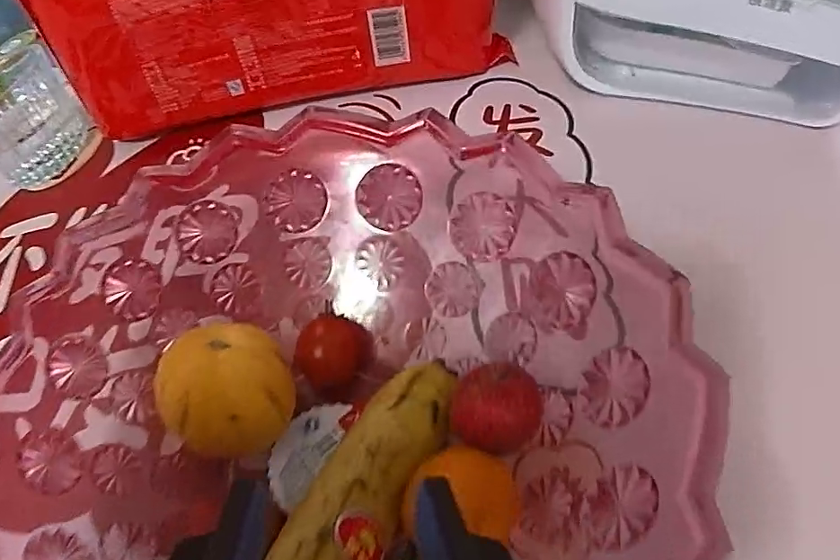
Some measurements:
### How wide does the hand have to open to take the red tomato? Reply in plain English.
I'd estimate 1.1 inches.

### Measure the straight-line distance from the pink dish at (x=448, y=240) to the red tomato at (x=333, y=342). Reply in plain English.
2.6 inches or so.

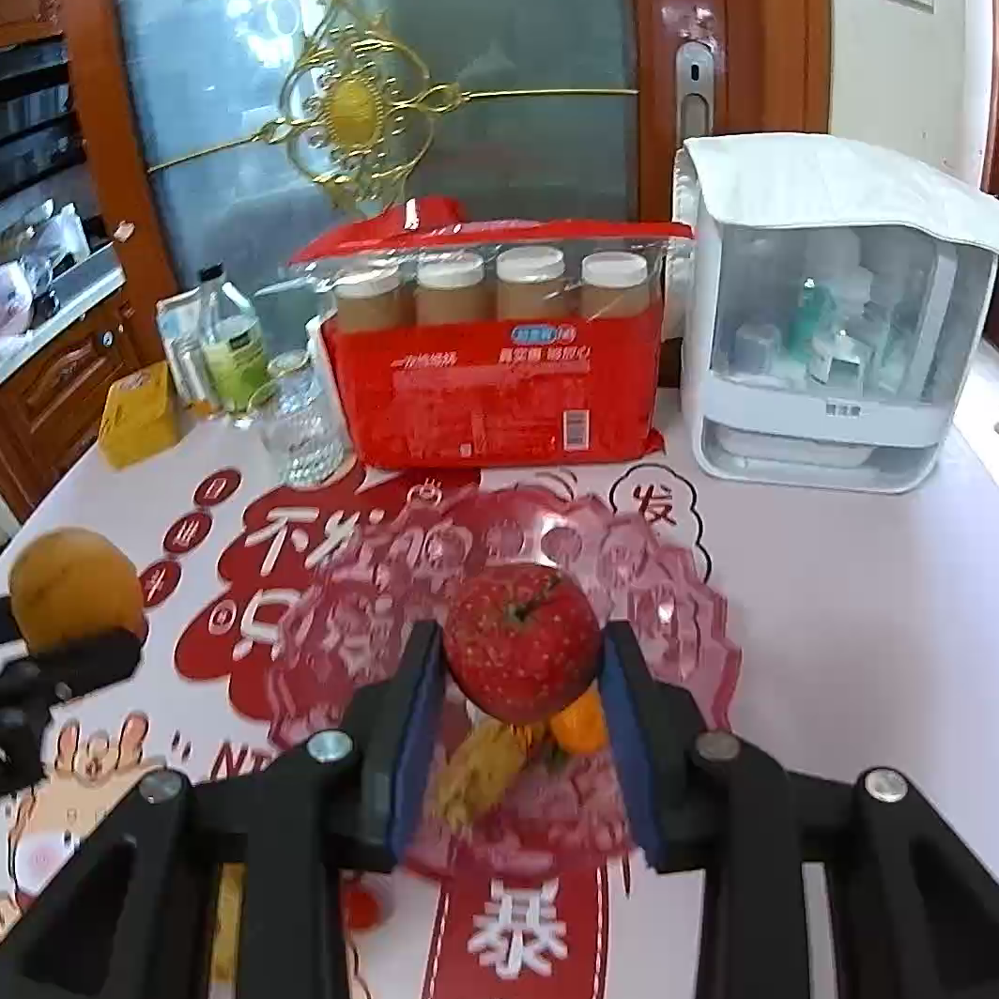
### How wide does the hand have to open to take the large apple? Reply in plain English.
I'd estimate 1.2 inches.

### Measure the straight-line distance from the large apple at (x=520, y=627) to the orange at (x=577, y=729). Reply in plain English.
9.0 inches or so.

